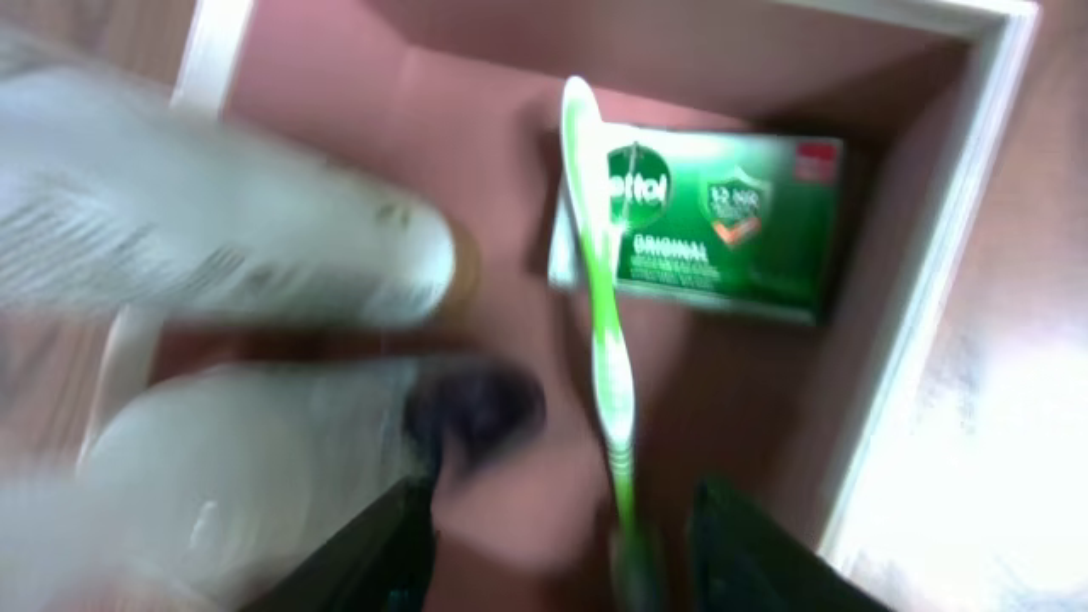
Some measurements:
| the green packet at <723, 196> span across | 6.6 cm |
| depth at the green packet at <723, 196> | 17.1 cm |
